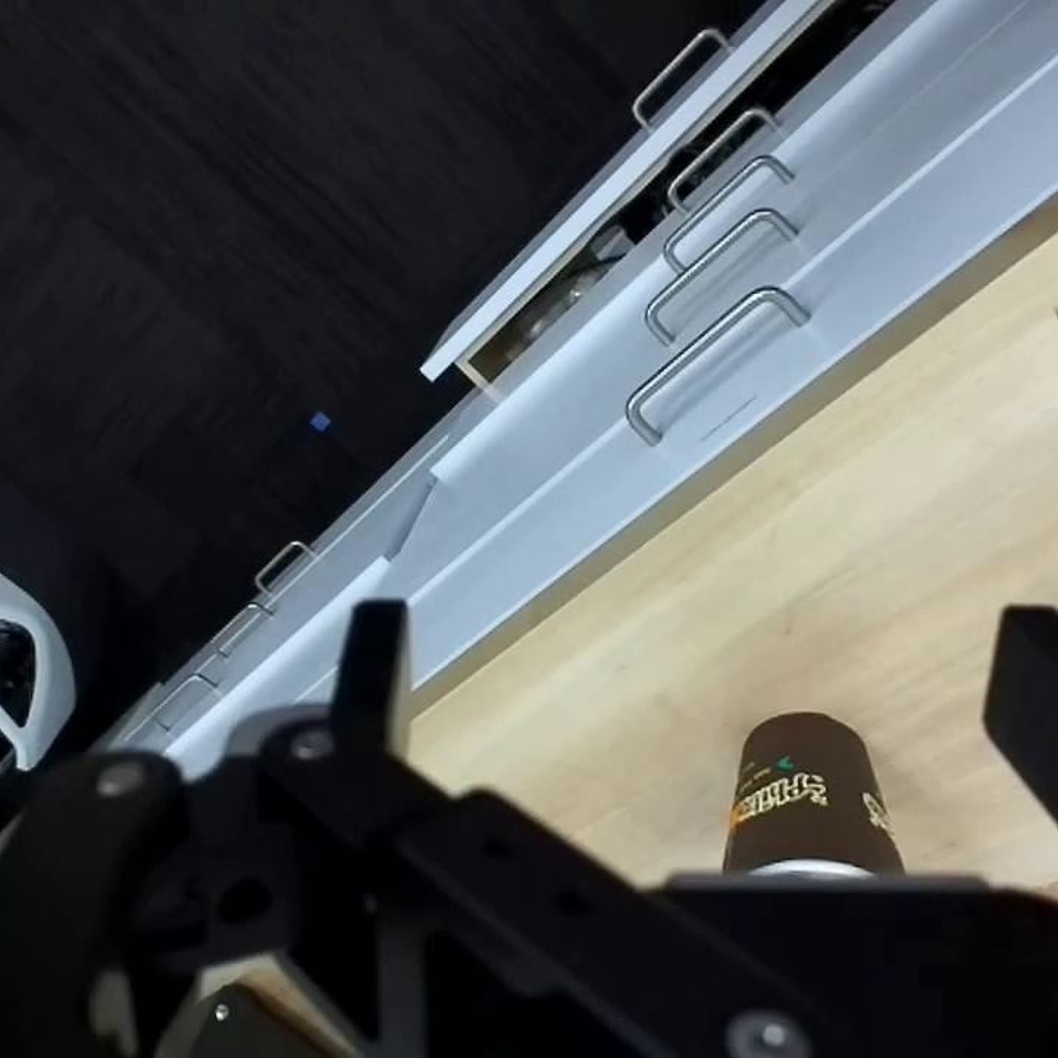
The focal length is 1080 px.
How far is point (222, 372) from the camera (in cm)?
147.9
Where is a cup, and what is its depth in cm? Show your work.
Position in the image: (813, 794)
Edge pixels: (733, 792), (880, 792)
Size in the image = 880 − 733 = 147 px
Physical size ≈ 6.4 cm
Distance = focal length × physical size / size in the image = 1080 × 6.4 / 147 = 47.0 cm
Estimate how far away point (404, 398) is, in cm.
144.8
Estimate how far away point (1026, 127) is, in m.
0.47
